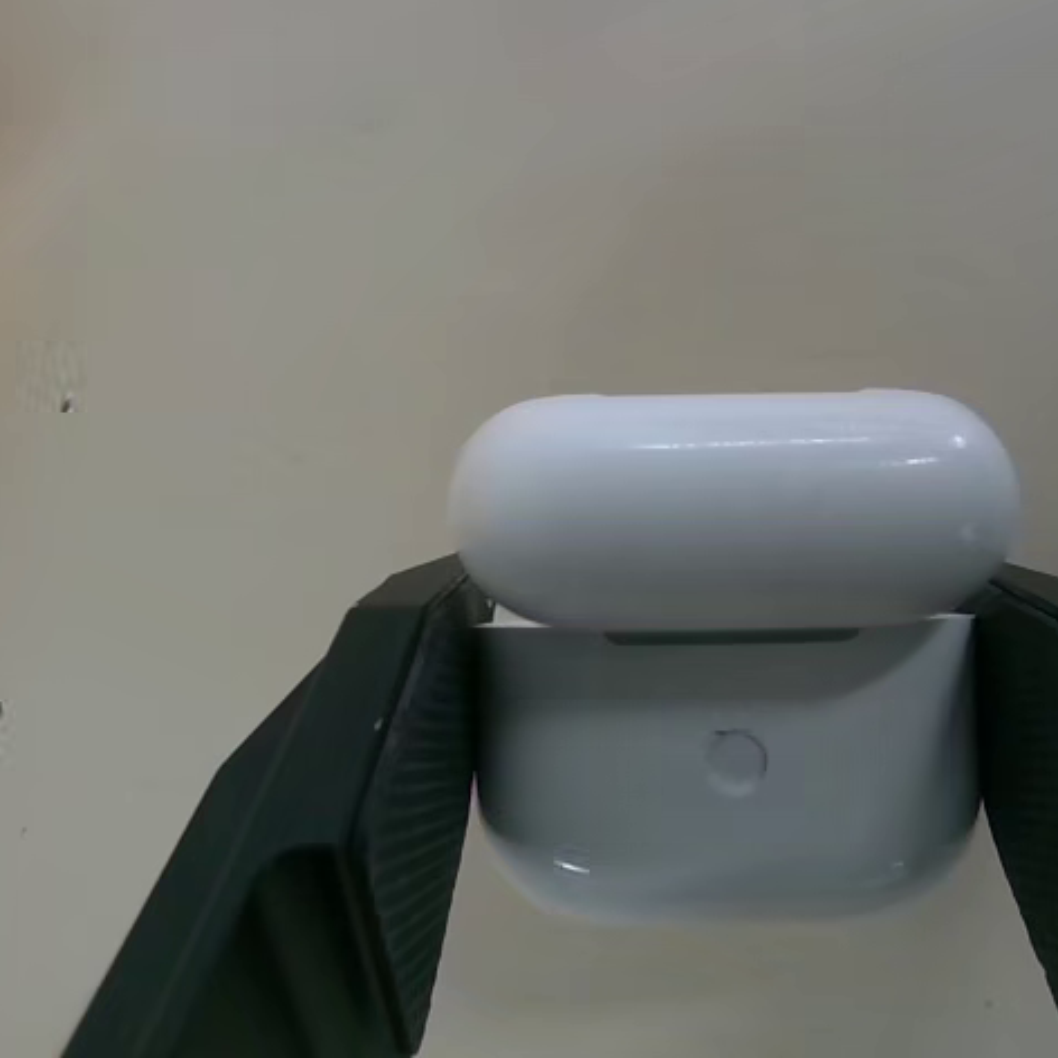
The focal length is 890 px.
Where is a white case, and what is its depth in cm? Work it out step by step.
Pixel: (731, 664)
Opposite edges: (478, 774), (973, 764)
Span in the image = √((973 − 478)² + (774 − 764)²) = 495 px
True span ≈ 4.8 cm
Distance from the camera = focal length × true span ÷ span in the image = 890 × 4.8 ÷ 495 = 8.6 cm
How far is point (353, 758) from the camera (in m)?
0.063
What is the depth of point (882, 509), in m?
0.071
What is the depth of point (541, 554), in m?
0.072
